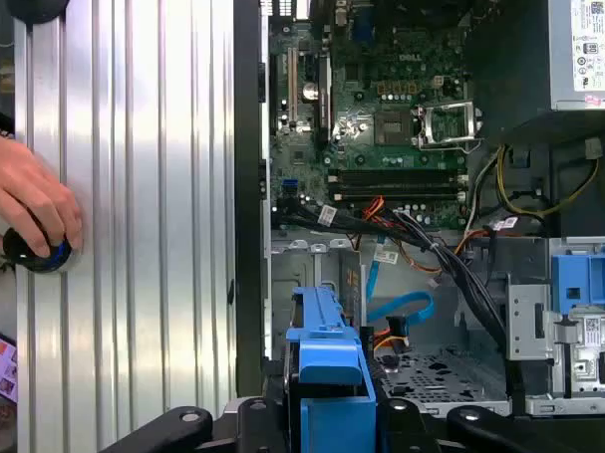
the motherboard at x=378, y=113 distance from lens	46.2 cm
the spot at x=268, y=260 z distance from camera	30.6 cm
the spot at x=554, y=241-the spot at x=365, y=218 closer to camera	the spot at x=554, y=241
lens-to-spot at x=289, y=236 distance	46.6 cm
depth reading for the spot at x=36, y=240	40.0 cm
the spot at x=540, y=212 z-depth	42.3 cm
